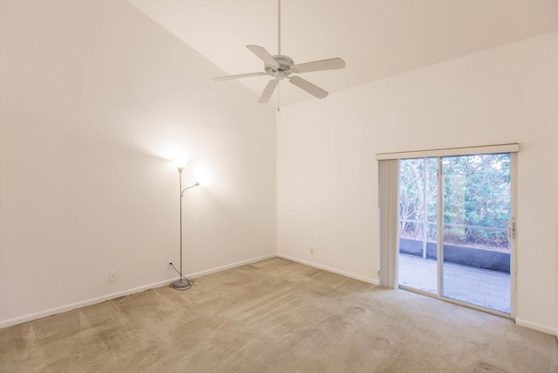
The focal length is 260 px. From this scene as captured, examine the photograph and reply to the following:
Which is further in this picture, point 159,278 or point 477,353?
point 159,278

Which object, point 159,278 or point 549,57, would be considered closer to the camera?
point 549,57

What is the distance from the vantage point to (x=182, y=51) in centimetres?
411

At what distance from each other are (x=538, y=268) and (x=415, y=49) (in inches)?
113

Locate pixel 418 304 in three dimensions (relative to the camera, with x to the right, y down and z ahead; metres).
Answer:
(1.81, 1.53, 3.37)

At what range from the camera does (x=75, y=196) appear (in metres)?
3.17

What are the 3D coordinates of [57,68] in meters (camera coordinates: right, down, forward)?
(-2.60, -1.38, 3.04)

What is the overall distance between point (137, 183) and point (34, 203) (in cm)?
109

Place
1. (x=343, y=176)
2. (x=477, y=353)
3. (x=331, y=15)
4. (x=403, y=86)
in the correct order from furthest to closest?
(x=343, y=176) > (x=403, y=86) > (x=331, y=15) > (x=477, y=353)

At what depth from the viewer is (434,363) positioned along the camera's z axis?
2262mm

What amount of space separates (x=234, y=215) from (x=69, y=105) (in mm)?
2845

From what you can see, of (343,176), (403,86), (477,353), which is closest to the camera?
(477,353)

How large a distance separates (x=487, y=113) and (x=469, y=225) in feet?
4.59

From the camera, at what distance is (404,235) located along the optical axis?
13.4 ft

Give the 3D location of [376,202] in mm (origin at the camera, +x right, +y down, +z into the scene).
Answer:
(1506, 243, 4020)

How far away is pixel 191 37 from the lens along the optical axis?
4.01 meters

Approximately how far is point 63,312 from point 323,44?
183 inches

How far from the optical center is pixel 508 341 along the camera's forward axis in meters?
2.57

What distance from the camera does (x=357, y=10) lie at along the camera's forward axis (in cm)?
288

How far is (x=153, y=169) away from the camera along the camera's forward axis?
3830 millimetres

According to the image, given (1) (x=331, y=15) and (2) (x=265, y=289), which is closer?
(1) (x=331, y=15)

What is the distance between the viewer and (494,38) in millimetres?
2904

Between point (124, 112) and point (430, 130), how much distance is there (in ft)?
13.7
